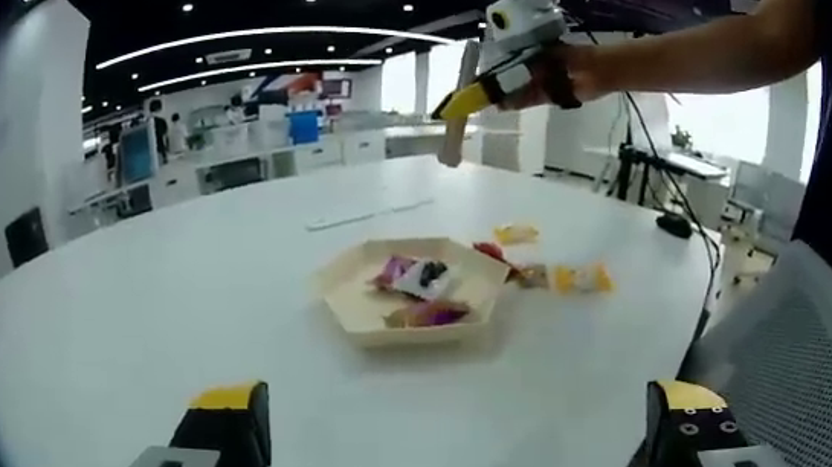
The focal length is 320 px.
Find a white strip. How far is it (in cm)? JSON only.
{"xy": [312, 61], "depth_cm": 558.8}
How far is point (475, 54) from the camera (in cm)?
29.9
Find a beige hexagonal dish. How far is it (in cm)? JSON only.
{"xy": [356, 304], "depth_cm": 34.2}
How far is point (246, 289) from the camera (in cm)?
36.4
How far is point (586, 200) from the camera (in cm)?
80.8
